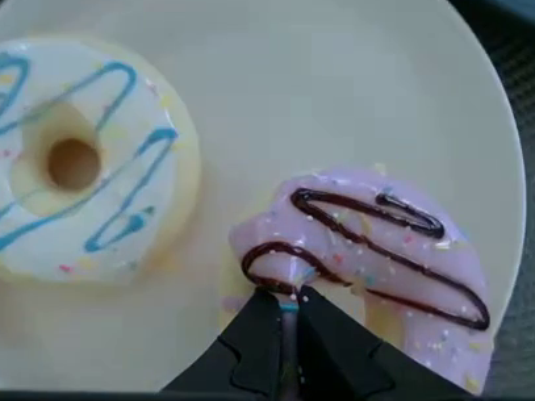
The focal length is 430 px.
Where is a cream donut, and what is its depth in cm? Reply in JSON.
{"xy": [65, 163], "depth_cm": 14.0}
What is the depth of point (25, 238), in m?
0.12
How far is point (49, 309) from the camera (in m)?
0.14
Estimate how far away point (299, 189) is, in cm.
11.2
